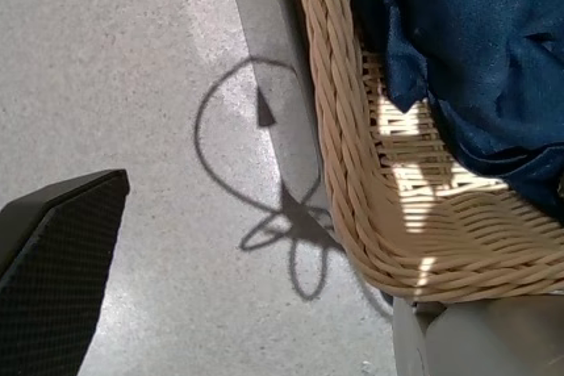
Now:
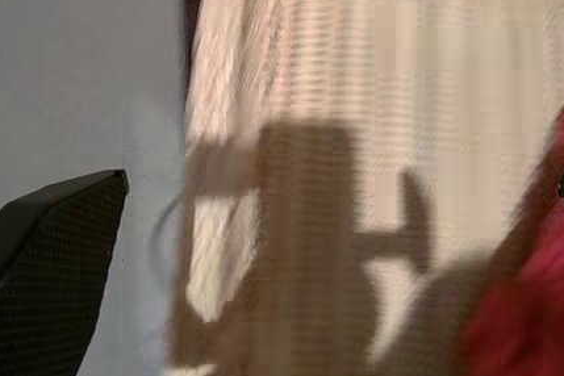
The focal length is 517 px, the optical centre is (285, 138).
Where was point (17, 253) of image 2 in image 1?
on the gripper
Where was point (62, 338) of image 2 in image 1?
on the gripper
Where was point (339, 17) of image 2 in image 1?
out of view
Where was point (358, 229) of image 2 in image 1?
out of view
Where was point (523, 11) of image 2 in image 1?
out of view
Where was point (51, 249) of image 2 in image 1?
on the gripper
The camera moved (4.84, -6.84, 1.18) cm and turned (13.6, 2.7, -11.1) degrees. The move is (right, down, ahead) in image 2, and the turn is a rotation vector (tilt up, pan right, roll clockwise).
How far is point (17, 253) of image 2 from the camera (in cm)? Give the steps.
In image 1: it moves with the camera, so can't triangulate
Depth ≈ 7.4 cm
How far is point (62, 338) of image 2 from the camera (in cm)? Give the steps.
In image 1: it moves with the camera, so can't triangulate
Depth ≈ 8.5 cm
